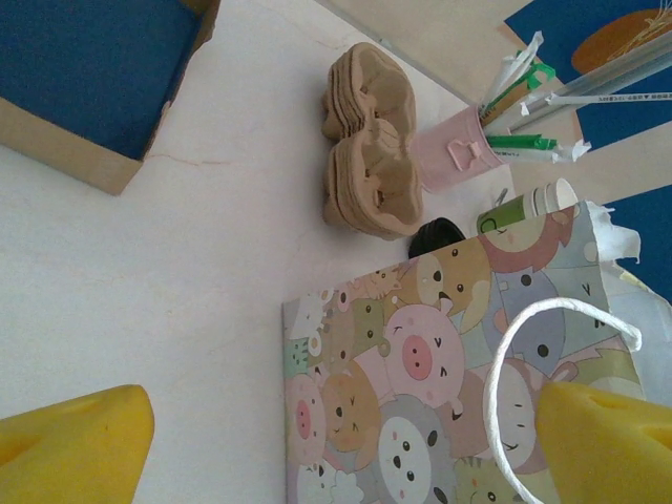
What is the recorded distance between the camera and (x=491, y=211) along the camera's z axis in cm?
63.8

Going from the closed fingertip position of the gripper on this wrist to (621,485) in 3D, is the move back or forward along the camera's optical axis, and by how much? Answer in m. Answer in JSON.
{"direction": "back", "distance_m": 0.026}

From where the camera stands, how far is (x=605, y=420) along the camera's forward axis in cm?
7.2

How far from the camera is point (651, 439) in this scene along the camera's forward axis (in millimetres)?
66

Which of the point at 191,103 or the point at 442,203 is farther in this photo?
the point at 442,203

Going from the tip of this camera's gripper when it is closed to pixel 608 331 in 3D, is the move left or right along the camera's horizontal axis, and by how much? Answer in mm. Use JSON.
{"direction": "right", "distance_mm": 119}

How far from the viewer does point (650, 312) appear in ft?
0.86

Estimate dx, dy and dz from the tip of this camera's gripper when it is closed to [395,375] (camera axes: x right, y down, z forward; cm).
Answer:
(3.6, 4.4, 17.0)

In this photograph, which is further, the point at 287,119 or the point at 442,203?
the point at 442,203

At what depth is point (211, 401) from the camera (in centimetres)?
31.7

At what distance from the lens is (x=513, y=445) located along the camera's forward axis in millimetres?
201

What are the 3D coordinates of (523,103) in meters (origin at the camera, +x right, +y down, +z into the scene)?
(0.203, -0.161, 0.446)

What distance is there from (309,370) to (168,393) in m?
0.11

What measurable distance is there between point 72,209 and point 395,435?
0.27 m

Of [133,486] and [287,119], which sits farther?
[287,119]

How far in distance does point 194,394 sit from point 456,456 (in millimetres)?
193

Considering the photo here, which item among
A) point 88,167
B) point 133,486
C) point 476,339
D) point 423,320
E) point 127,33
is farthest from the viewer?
point 127,33

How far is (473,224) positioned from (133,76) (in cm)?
51.8

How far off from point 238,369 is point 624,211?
748 millimetres

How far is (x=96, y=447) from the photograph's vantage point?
0.247ft

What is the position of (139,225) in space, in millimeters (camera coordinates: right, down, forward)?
(-152, -20, 316)

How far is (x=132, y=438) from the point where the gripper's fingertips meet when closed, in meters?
0.05

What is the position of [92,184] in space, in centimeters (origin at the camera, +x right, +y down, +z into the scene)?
(-17.7, -4.9, 29.8)

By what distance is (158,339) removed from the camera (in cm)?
30.3

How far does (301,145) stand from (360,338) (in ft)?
0.82

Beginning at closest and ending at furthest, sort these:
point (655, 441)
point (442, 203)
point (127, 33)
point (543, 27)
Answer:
point (655, 441) < point (127, 33) < point (442, 203) < point (543, 27)

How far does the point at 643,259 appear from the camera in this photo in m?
0.71
